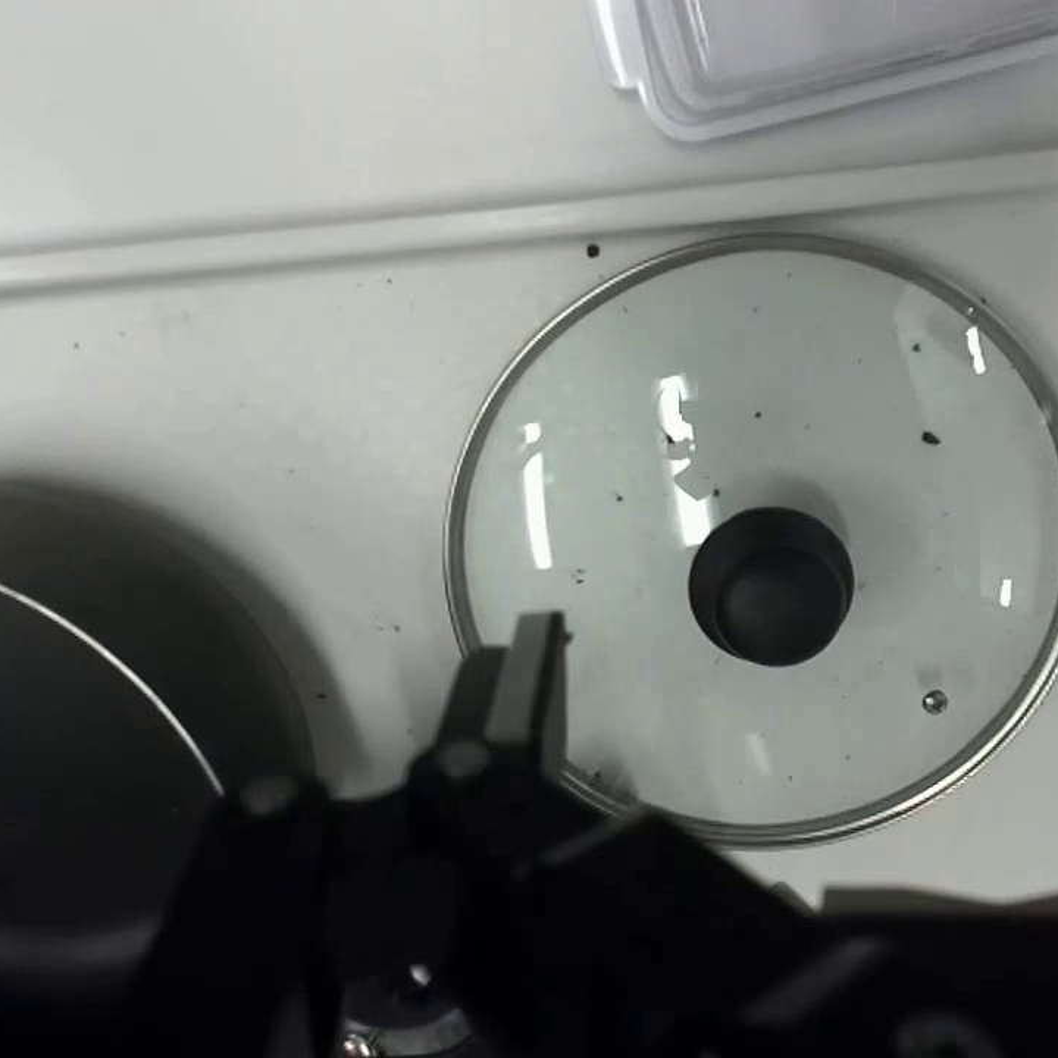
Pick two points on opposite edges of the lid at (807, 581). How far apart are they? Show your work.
Physical size ≈ 24.6 cm
Endpoints: (587, 295), (959, 778)
Size in the image = √((959 - 587)² + (778 - 295)²) = 610 px
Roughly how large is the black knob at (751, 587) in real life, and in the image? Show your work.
Physical size ≈ 5.7 cm
Endpoints: (689, 587), (853, 587)
Size in the image = 853 - 689 = 164 px
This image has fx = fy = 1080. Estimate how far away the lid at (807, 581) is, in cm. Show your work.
Distance from the camera = focal length × physical size / size in the image = 1080 × 24.6 / 610 = 43.6 cm
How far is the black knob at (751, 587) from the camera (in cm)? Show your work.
Distance from the camera = focal length × physical size / size in the image = 1080 × 5.7 / 164 = 37.5 cm
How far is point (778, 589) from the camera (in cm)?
37.1
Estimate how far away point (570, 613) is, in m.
0.431
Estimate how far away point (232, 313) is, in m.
0.398
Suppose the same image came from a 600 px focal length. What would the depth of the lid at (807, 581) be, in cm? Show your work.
Distance from the camera = focal length × physical size / size in the image = 600 × 24.6 / 610 = 24.2 cm
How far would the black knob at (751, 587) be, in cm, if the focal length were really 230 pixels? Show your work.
Distance from the camera = focal length × physical size / size in the image = 230 × 5.7 / 164 = 8.0 cm
